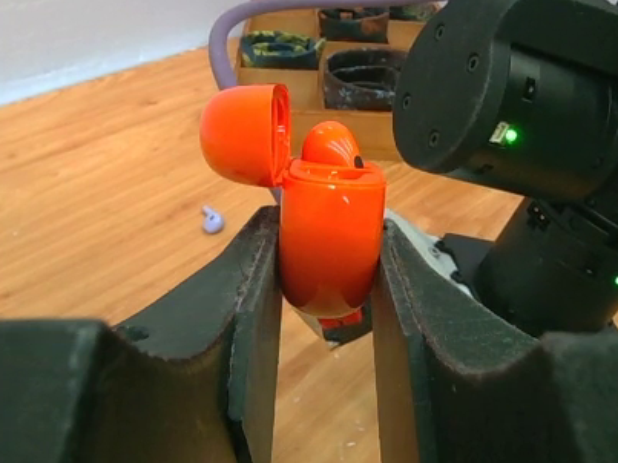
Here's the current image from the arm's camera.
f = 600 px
The orange disc @ (246,123) appears at a camera distance of 4 inches.
